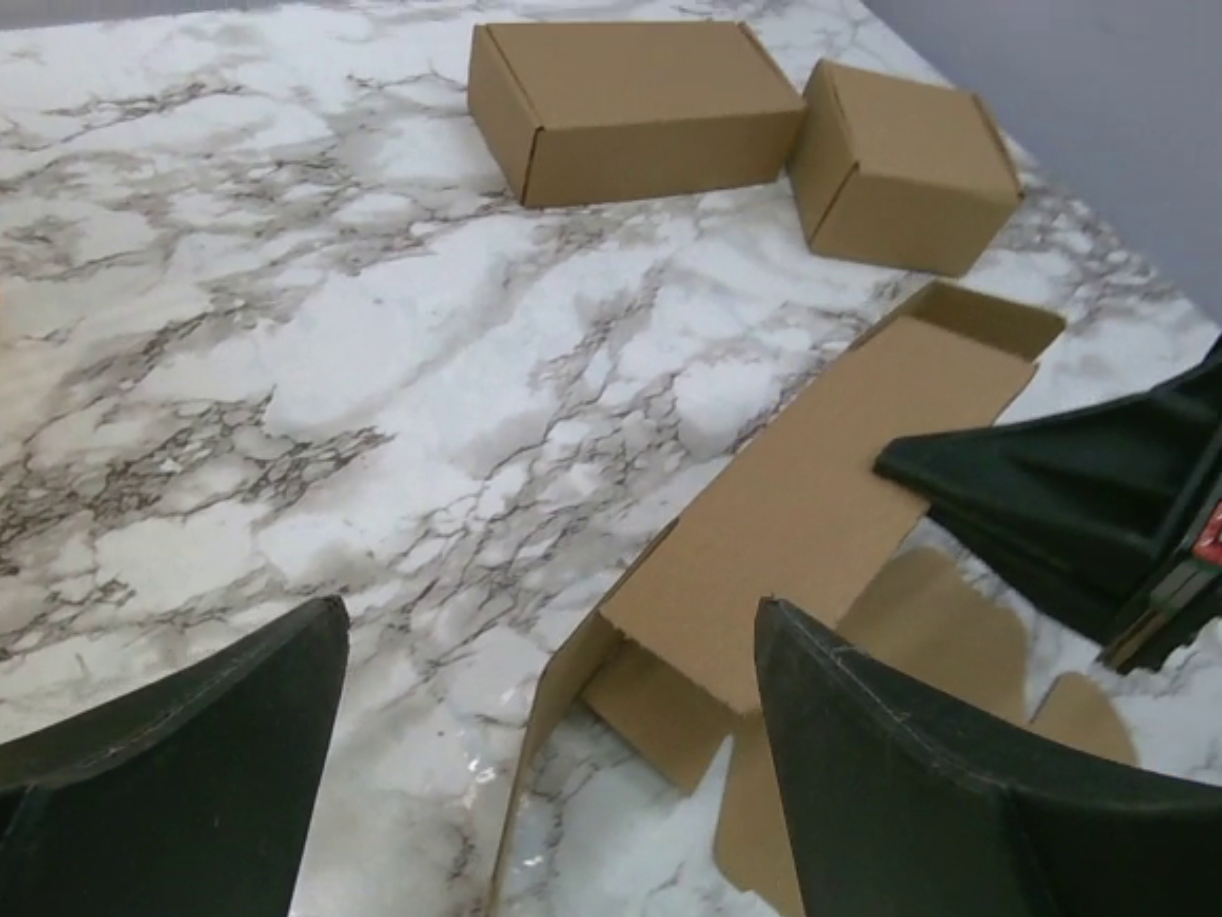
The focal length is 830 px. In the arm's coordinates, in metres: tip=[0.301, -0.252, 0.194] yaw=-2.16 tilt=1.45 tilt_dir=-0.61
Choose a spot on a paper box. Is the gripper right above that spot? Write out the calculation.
Paper box: pixel (799, 525)
Where the gripper would land: (450, 830)
Error right in the picture ≈ 0.089 m
Error up in the picture ≈ 0.072 m
Picture right, in the arm's axes = (cos(yaw), sin(yaw)) = (cos(-2.16), sin(-2.16)) = (-0.556, -0.831)
Picture up, in the arm's axes = (-sin(yaw), cos(yaw)) = (0.831, -0.556)
Move = error right × picture right + error up × picture up = 0.089 × (-0.556, -0.831) + 0.072 × (0.831, -0.556) = (0.010, -0.114) m
Target = tip + move = (0.301, -0.252) + (0.010, -0.114) = (0.311, -0.366) m
Length of the move = √(0.010² + (-0.114)²) = 0.114 m
Lined up (within 0.02 m)? 0.114 ≥ 0.02, so no
